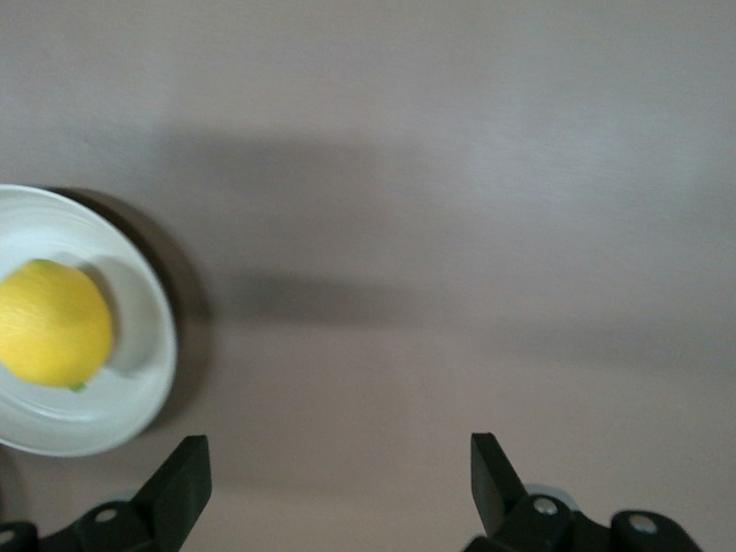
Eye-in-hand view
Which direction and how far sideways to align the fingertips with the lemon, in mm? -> 183 millimetres to the left, more or less.
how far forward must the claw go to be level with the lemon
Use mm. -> 109 millimetres forward.
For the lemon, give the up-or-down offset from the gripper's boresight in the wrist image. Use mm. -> A correction of 19 millimetres up.
